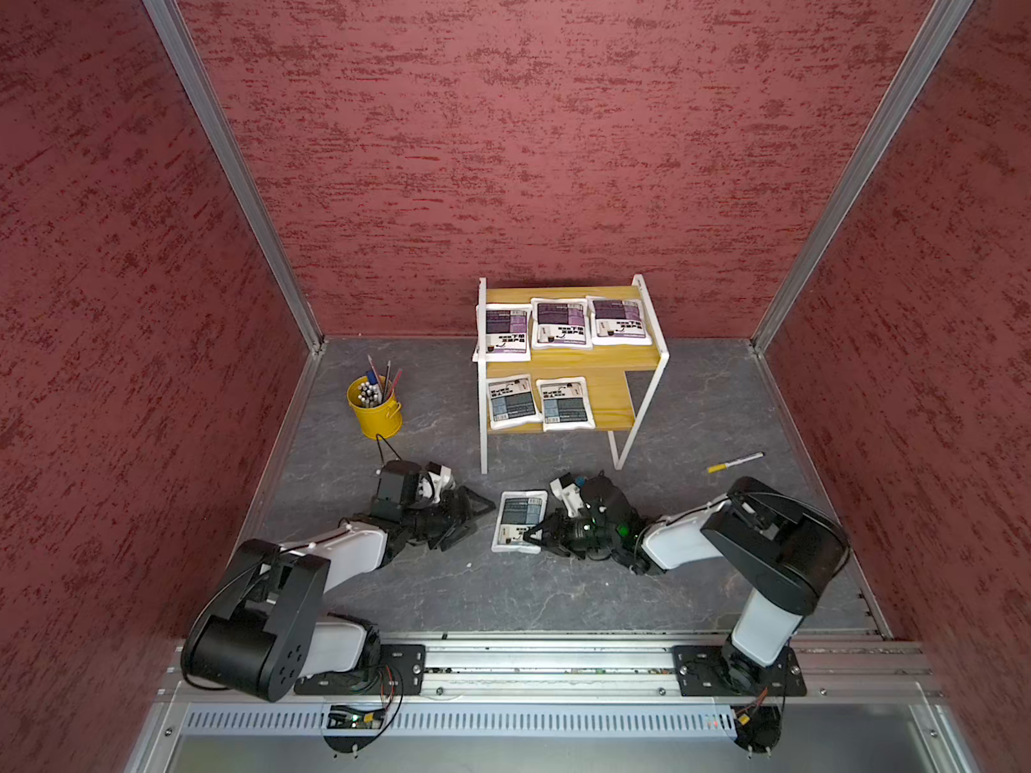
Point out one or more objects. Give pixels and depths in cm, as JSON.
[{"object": "purple coffee bag", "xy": [508, 324], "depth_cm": 77.0}, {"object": "pens in bucket", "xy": [376, 389], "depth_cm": 100.0}]
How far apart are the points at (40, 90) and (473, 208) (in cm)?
63.7
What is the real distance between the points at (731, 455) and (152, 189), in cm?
116.3
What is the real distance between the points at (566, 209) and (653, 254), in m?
0.238
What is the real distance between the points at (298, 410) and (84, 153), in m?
0.636
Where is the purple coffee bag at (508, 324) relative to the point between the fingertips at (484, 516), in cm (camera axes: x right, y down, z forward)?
4.7, -34.7, -10.7
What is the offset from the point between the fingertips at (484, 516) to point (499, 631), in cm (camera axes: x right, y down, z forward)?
3.2, 17.5, -7.6
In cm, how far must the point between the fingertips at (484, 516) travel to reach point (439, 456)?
19.9
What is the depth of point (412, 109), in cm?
82.8
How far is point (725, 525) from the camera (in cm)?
51.1
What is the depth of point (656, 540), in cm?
65.7
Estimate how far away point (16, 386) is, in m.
0.522
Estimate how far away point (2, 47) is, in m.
0.506
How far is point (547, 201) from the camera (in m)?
0.964
